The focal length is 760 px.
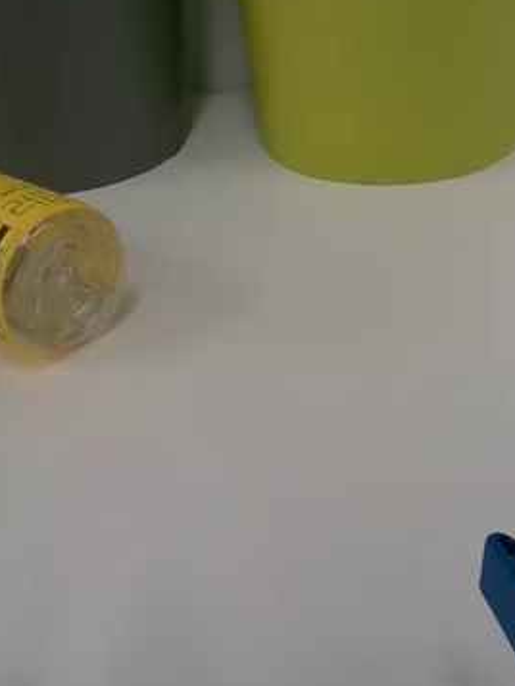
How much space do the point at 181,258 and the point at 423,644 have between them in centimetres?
22.6

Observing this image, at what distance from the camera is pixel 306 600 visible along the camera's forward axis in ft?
0.698

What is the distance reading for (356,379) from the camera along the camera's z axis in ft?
0.948

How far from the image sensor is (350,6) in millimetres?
366

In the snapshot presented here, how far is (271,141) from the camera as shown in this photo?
45.4 cm

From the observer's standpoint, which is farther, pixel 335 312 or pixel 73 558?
pixel 335 312

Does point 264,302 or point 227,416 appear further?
point 264,302

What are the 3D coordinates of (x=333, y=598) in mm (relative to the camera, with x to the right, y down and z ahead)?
(21, 72, 212)

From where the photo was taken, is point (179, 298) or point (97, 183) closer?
point (179, 298)

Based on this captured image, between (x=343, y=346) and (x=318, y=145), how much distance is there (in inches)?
6.30

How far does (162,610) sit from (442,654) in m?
0.076

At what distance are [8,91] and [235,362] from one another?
0.718 ft

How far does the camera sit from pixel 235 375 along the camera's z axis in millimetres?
296

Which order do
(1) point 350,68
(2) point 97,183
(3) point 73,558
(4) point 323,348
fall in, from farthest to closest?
(2) point 97,183
(1) point 350,68
(4) point 323,348
(3) point 73,558

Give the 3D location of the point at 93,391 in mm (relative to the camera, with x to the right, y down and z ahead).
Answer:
(-65, 19, 293)

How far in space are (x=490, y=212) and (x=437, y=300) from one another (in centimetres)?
8.8

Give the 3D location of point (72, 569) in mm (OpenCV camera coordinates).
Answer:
(-56, 69, 224)

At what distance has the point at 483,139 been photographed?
0.417m

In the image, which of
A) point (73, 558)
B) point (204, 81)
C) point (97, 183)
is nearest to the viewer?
point (73, 558)

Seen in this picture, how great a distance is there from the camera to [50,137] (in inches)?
16.63

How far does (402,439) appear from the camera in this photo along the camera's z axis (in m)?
0.262

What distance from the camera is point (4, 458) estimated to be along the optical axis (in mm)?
265

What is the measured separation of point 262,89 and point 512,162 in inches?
5.83
